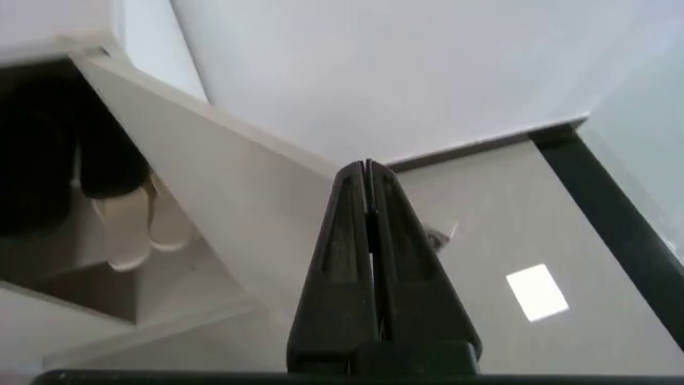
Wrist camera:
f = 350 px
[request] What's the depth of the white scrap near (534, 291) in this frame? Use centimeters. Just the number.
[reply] 105.3
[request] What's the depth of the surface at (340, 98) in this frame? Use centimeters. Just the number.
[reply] 83.9
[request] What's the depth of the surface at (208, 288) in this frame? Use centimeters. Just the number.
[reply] 84.4
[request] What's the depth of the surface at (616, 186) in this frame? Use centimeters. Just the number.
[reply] 122.7
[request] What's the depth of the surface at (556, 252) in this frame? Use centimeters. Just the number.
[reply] 110.2
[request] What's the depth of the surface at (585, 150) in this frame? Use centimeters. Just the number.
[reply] 127.7
